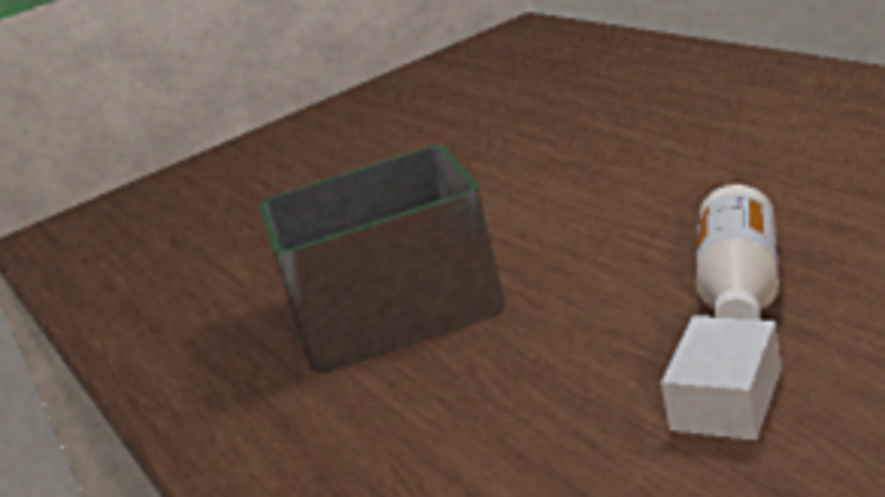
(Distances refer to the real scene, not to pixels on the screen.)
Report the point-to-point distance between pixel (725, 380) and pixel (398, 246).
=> 28.0 centimeters.
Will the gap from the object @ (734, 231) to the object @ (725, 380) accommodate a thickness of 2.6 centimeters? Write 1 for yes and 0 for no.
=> 0
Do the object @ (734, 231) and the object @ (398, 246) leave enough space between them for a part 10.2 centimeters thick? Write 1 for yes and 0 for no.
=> 1
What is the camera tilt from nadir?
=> 64 degrees.
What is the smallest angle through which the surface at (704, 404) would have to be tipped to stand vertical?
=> 0 degrees.
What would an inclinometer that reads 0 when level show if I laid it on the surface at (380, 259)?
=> 90 degrees.
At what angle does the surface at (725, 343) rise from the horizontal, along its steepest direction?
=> 0 degrees.
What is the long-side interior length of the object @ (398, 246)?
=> 16.2 centimeters.
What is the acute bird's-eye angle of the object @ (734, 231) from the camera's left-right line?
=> 77 degrees.
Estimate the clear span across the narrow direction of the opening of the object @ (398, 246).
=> 11.5 centimeters.
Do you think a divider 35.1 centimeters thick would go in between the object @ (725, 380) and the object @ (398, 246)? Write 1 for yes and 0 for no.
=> 0
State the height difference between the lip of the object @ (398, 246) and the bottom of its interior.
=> 10.8 centimeters.
